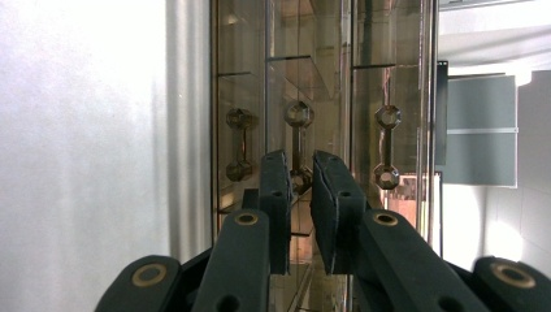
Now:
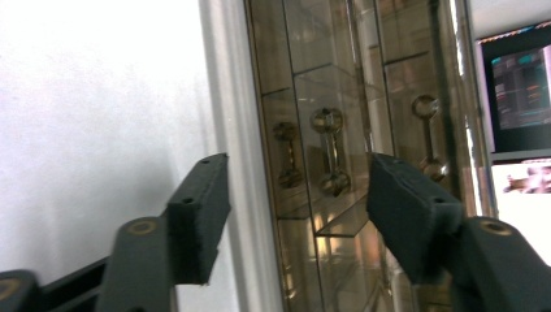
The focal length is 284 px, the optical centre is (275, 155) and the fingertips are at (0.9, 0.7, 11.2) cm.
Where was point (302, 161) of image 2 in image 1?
[257, 154]
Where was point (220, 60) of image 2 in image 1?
[178, 24]
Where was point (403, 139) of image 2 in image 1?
[366, 145]
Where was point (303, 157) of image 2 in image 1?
[262, 150]
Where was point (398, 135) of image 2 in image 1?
[360, 140]
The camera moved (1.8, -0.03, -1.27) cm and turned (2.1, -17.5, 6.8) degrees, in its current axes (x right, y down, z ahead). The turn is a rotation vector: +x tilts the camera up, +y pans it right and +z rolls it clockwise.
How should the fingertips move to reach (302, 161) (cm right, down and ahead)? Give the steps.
Same point in image 1: (257, 154)
Lens distortion: small
Without the rotation = (257, 154) rotated by (-2.1, 17.5, -6.8) degrees = (346, 162)
Shift in x = 346 - 302 = 44 px
Pixels from centre = 346 - 275 = 71 px
Depth = (focal length * move right - pixels from centre * move ahead) / shift = (284 * 1.8 - 71 * (-1.27)) / 44 = (511.2 - (-90.17)) / 44 = 601.37 / 44 = 13.7 cm
Right of the camera = (x - centre x) * depth / focal length = (302 - 275) * 13.7 / 284 = 1.3 cm
Down from the camera = (y - centre y) * depth / focal length = (161 - 155) * 13.7 / 284 = 0.3 cm
Offset = (right, down, depth) - fingertips = (1.3, 0.3, 13.7) - (0.9, 0.7, 11.2) = (0.4, -0.4, 2.5) cm
Between the fingers? no
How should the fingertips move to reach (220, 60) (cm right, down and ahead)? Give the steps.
Same point in image 1: (178, 24)
Lens distortion: small
Without the rotation = (178, 24) rotated by (-2.1, 17.5, -6.8) degrees = (256, 50)
Shift in x = 256 - 220 = 36 px
Pixels from centre = 256 - 275 = -19 px
Depth = (focal length * move right - pixels from centre * move ahead) / shift = (284 * 1.8 - (-19) * (-1.27)) / 36 = (511.2 - 24.13) / 36 = 487.07 / 36 = 13.5 cm
Right of the camera = (x - centre x) * depth / focal length = (220 - 275) * 13.5 / 284 = -2.6 cm
Down from the camera = (y - centre y) * depth / focal length = (60 - 155) * 13.5 / 284 = -4.5 cm
Offset = (right, down, depth) - fingertips = (-2.6, -4.5, 13.5) - (0.9, 0.7, 11.2) = (-3.5, -5.2, 2.3) cm
Between the fingers? no
